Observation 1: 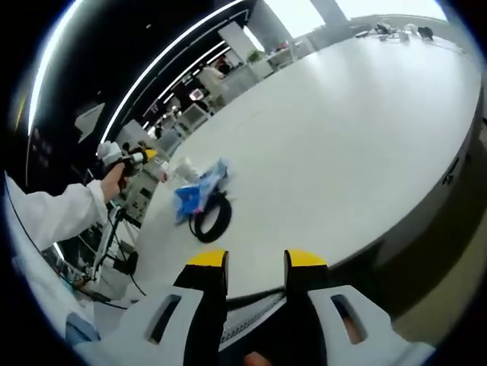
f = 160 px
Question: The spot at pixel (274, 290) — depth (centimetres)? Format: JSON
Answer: {"estimate_cm": 16.0}

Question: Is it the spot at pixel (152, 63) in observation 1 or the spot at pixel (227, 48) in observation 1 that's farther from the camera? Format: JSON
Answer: {"estimate": "spot at pixel (227, 48) in observation 1"}

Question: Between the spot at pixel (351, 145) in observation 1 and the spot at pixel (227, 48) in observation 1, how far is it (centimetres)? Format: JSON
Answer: {"estimate_cm": 638.8}

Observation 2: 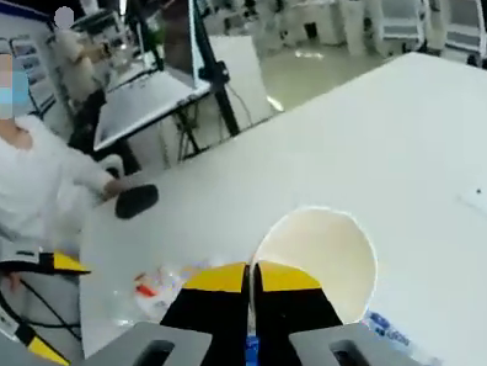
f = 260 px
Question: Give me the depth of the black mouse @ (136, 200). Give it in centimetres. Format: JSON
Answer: {"estimate_cm": 48.1}

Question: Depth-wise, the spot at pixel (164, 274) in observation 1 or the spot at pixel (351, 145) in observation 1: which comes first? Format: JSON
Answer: {"estimate": "spot at pixel (351, 145) in observation 1"}

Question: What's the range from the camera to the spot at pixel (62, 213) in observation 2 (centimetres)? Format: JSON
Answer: {"estimate_cm": 64.2}

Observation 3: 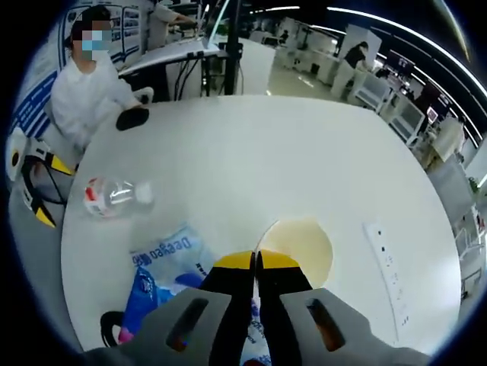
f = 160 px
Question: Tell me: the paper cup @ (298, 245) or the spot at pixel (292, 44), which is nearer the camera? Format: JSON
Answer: {"estimate": "paper cup @ (298, 245)"}

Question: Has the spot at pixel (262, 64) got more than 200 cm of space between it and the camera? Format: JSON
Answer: {"estimate": false}

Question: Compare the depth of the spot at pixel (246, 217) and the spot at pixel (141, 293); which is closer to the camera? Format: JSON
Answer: {"estimate": "spot at pixel (141, 293)"}

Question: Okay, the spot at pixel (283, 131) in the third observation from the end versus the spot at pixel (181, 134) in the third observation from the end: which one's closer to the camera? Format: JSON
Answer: {"estimate": "spot at pixel (283, 131) in the third observation from the end"}

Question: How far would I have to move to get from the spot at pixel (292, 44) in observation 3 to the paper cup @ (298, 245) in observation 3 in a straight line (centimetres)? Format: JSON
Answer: {"estimate_cm": 497.1}

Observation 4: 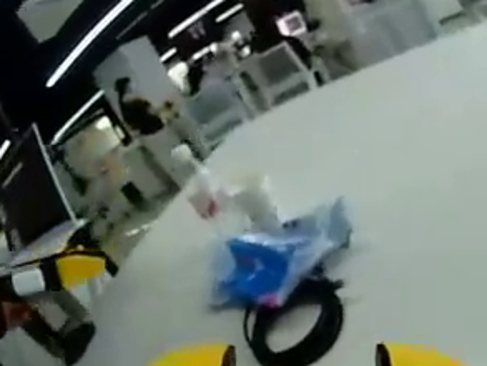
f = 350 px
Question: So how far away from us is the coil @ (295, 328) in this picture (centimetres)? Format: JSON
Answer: {"estimate_cm": 33.0}

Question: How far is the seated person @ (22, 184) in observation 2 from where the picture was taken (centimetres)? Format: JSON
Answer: {"estimate_cm": 53.3}

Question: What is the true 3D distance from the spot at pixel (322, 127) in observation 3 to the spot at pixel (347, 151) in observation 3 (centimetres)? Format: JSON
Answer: {"estimate_cm": 9.7}

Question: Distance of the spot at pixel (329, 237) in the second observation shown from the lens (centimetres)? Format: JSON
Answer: {"estimate_cm": 13.1}

